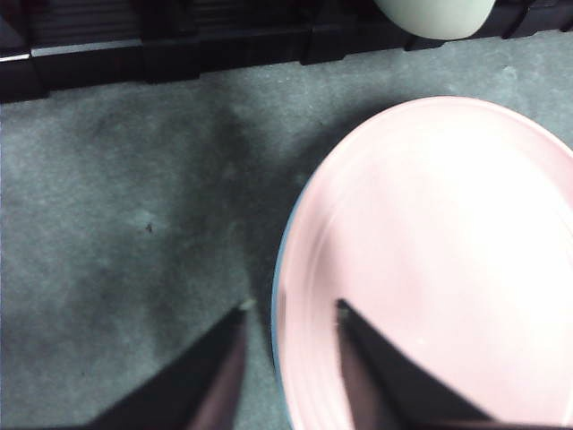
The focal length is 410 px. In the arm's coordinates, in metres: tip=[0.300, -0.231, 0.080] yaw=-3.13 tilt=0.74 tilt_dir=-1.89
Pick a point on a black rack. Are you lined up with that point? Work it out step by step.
Black rack: at (58, 44)
Spot straight below the gripper: (271, 321)
Gap right in the picture: about -0.087 m
Gap up in the picture: about 0.101 m
Picture right, in the arm's axes = (cos(yaw), sin(yaw)) = (cos(-3.13), sin(-3.13)) = (-1.000, -0.012)
Picture up, in the arm's axes = (-sin(yaw), cos(yaw)) = (0.012, -1.000)
Move = gap right * picture right + gap up * picture up = -0.087 * (-1.000, -0.012) + 0.101 * (0.012, -1.000) = (0.088, -0.100) m
Goal = tip + move = (0.300, -0.231) + (0.088, -0.100) = (0.388, -0.331) m
Distance to move = sqrt(0.088^2 + (-0.100)^2) = 0.133 m
Lined up (within 0.02 m)? 0.133 >= 0.02, so no
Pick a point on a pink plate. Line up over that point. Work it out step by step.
Pink plate: at (432, 221)
Spot straight below the gripper: (271, 321)
Gap right in the picture: about 0.087 m
Gap up in the picture: about 0.052 m
Picture right, in the arm's axes = (cos(yaw), sin(yaw)) = (cos(-3.13), sin(-3.13)) = (-1.000, -0.012)
Picture up, in the arm's axes = (-sin(yaw), cos(yaw)) = (0.012, -1.000)
Move = gap right * picture right + gap up * picture up = 0.087 * (-1.000, -0.012) + 0.052 * (0.012, -1.000) = (-0.086, -0.053) m
Goal = tip + move = (0.300, -0.231) + (-0.086, -0.053) = (0.214, -0.284) m
Distance to move = sqrt((-0.086)^2 + (-0.053)^2) = 0.101 m
Lined up already (within 0.02 m)? 0.101 >= 0.02, so no
